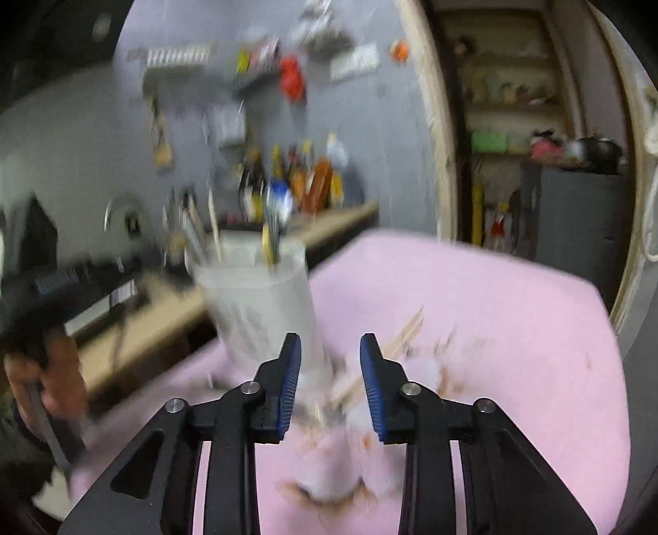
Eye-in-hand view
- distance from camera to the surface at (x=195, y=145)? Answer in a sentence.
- Looking through the camera, the surface at (x=195, y=145) is about 78.6 cm away.
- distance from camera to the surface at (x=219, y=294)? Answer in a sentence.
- Looking through the camera, the surface at (x=219, y=294) is about 18.2 cm away.
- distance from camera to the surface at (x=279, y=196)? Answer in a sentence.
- Looking through the camera, the surface at (x=279, y=196) is about 83.7 cm away.
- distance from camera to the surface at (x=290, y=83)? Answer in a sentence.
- Looking through the camera, the surface at (x=290, y=83) is about 69.3 cm away.
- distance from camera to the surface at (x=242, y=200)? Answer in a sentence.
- Looking through the camera, the surface at (x=242, y=200) is about 89.8 cm away.
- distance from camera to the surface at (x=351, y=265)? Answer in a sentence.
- Looking through the camera, the surface at (x=351, y=265) is about 41.5 cm away.
